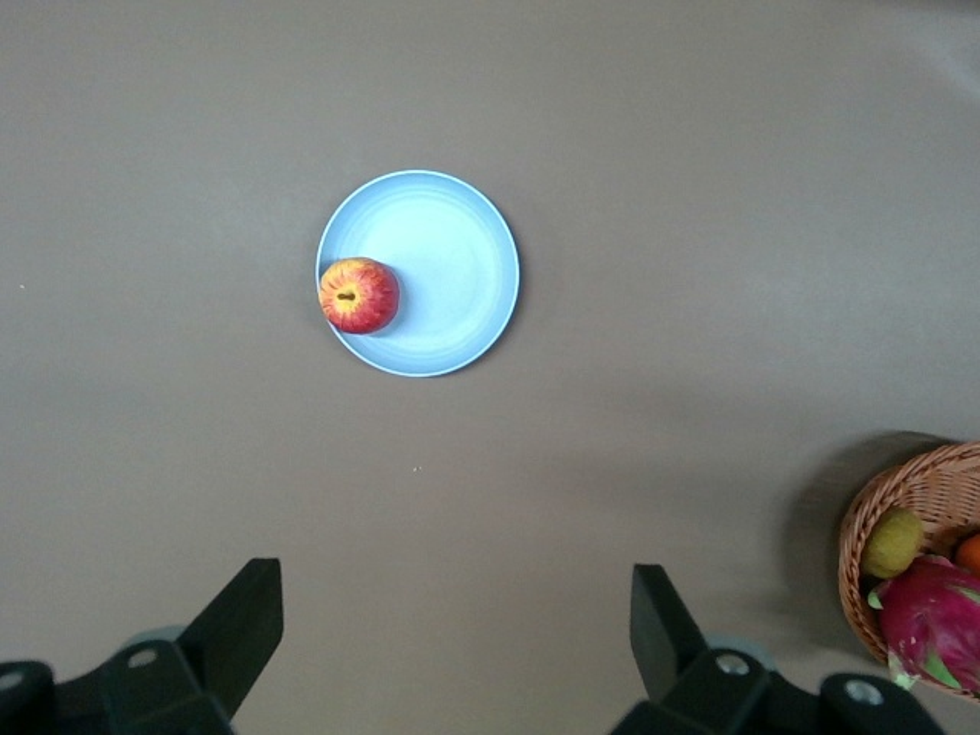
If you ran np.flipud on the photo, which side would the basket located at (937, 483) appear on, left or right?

right

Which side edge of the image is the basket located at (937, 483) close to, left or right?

right

